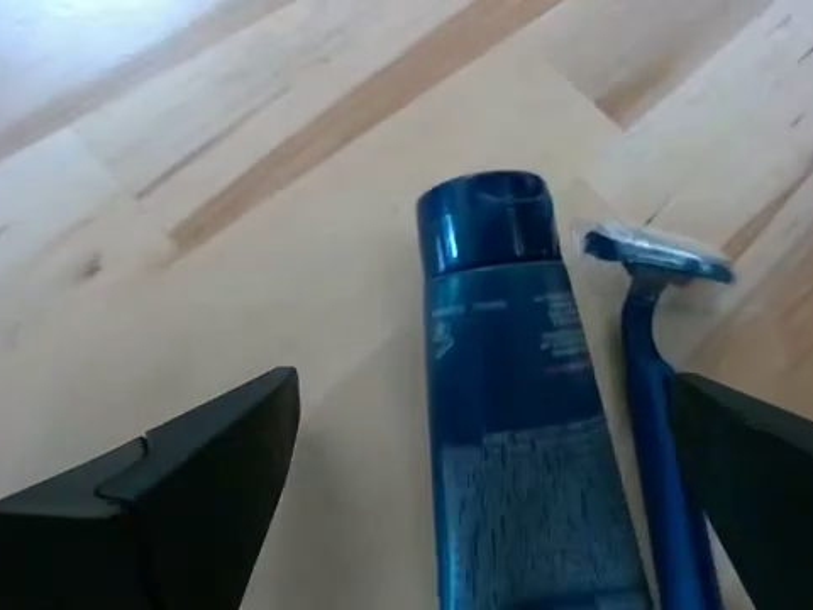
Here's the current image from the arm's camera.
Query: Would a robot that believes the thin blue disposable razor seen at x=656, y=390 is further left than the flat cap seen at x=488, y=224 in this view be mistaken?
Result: Yes.
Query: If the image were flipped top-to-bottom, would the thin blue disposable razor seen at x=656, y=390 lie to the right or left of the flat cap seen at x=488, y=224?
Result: Right.
